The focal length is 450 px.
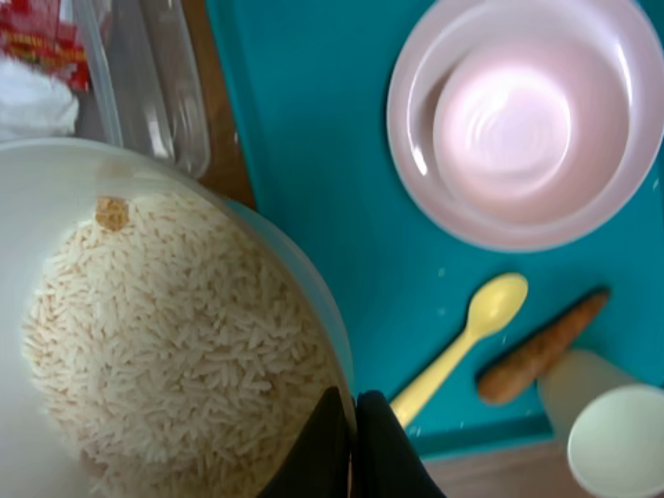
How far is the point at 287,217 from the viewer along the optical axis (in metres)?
0.344

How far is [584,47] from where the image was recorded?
0.297 metres

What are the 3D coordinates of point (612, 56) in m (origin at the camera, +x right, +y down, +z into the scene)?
(0.192, -0.132, 0.296)

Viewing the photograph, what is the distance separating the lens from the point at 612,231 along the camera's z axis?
1.052 feet

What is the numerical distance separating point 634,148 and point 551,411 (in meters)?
0.192

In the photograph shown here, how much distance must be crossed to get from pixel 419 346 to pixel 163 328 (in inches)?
10.14

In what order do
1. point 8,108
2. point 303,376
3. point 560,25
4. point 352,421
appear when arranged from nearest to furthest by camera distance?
point 352,421, point 303,376, point 560,25, point 8,108

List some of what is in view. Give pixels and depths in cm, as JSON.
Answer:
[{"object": "carrot stick", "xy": [540, 352], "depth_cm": 32.4}, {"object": "red wrapper", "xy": [13, 21], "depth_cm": 31.7}]

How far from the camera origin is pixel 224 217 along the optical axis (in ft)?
0.404

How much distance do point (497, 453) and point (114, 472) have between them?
0.332 m

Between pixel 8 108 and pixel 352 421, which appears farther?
pixel 8 108

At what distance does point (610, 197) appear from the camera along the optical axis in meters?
0.305

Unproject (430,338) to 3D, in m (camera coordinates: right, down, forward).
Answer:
(0.078, 0.070, 0.350)

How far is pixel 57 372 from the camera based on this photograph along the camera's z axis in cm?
13.0

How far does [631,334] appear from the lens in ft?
1.095

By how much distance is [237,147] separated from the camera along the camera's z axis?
339mm

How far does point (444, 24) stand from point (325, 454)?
303mm

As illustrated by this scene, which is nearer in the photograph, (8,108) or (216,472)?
(216,472)
